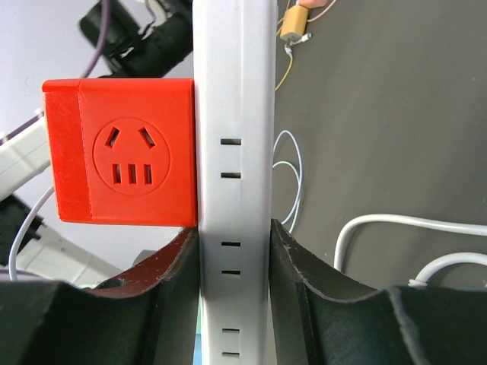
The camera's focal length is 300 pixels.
Prompt: To grasp the red adapter at (120,133), what opening width is needed?
Response: Approximately 2.3 inches.

Prompt: Let me know the depth of the red adapter at (120,133).
Response: Approximately 4.7 inches.

